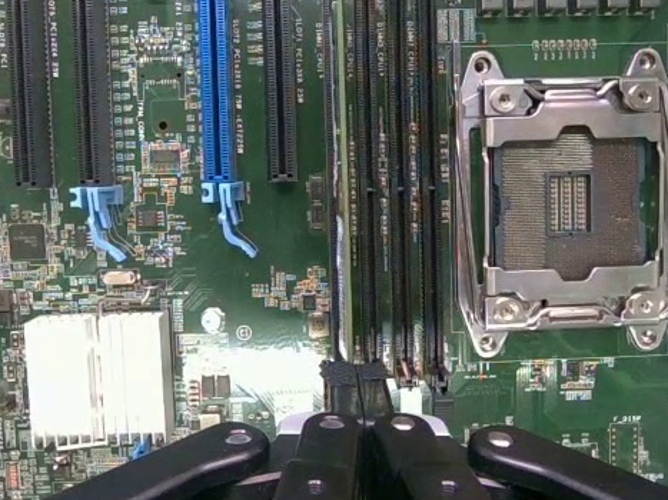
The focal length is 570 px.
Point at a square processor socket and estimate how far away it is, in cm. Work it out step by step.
Position in the image: (572, 230)
Opposite edges: (570, 77), (579, 327)
Size in the image = sqrt((579 - 570)**2 + (327 - 77)**2) = 250 px
Actual size ~ 8.4 cm
Depth = focal length * actual size / size in the image = 570 * 8.4 / 250 = 19.2 cm
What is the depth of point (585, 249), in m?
0.189
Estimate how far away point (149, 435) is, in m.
0.188
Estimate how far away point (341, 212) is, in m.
0.187
